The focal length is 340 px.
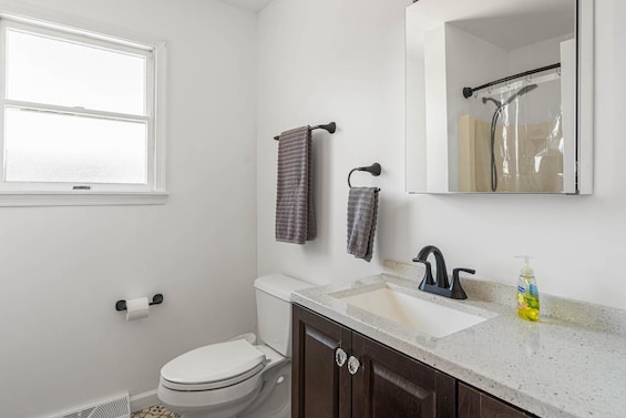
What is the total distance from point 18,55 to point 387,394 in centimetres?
228

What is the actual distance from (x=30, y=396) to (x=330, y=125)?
205cm

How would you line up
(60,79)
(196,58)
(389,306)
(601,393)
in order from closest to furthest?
(601,393) < (389,306) < (60,79) < (196,58)

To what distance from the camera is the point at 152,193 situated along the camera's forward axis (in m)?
1.99

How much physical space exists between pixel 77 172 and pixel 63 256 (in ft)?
1.52

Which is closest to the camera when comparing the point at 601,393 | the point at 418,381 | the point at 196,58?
the point at 601,393

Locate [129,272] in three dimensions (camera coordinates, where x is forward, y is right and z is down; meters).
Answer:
(1.95, -1.07, 0.37)

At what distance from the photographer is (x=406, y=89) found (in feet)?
4.50

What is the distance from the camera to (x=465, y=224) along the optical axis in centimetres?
122

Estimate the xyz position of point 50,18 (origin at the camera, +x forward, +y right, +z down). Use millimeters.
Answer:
(1743, -1351, -978)

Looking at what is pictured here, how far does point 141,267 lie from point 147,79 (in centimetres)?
114

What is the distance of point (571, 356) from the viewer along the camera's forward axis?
2.44 feet

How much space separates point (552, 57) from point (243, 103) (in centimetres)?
182

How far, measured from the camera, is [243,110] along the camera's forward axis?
2.36m

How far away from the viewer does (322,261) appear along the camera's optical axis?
1836 millimetres

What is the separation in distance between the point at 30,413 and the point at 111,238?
0.94 meters

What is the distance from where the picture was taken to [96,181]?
1.91 m

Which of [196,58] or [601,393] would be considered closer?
[601,393]

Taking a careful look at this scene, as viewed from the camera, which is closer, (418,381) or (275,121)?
(418,381)

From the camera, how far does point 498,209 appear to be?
3.70ft

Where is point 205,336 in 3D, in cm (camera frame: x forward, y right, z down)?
(219, -71, 84)

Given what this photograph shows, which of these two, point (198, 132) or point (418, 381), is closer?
point (418, 381)

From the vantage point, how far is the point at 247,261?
2.36m
